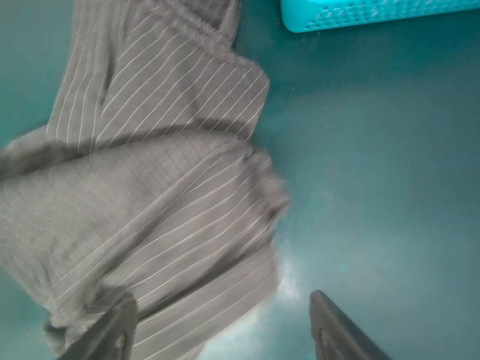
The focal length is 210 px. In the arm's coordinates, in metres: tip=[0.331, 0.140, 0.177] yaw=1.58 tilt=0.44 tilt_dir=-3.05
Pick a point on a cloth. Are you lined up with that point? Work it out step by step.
Cloth: pixel (135, 198)
Spot straight below the gripper: (220, 230)
Error right in the image ≈ -0.083 m
Error up in the image ≈ 0.034 m
Image right, in the arm's axes = (cos(yaw), sin(yaw)) = (cos(1.58), sin(1.58)) = (-0.009, 1.000)
Image up, in the arm's axes = (-sin(yaw), cos(yaw)) = (-1.000, -0.009)
Move = error right · image right + error up · image up = -0.083 · (-0.009, 1.000) + 0.034 · (-1.000, -0.009) = (-0.033, -0.083) m
Target = tip + move = (0.331, 0.140) + (-0.033, -0.083) = (0.298, 0.057) m
Length of the move = √((-0.033)² + (-0.083)²) = 0.089 m
Lined up (within 0.02 m)? 0.089 ≥ 0.02, so no
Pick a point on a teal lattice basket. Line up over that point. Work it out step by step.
Teal lattice basket: pixel (306, 15)
Spot straight below the gripper: (220, 230)
Error right in the image ≈ 0.083 m
Error up in the image ≈ 0.197 m
Image right, in the arm's axes = (cos(yaw), sin(yaw)) = (cos(1.58), sin(1.58)) = (-0.009, 1.000)
Image up, in the arm's axes = (-sin(yaw), cos(yaw)) = (-1.000, -0.009)
Move = error right · image right + error up · image up = 0.083 · (-0.009, 1.000) + 0.197 · (-1.000, -0.009) = (-0.198, 0.081) m
Target = tip + move = (0.331, 0.140) + (-0.198, 0.081) = (0.133, 0.221) m
Length of the move = √((-0.198)² + 0.081²) = 0.214 m
Lined up already (within 0.02 m)? 0.214 ≥ 0.02, so no
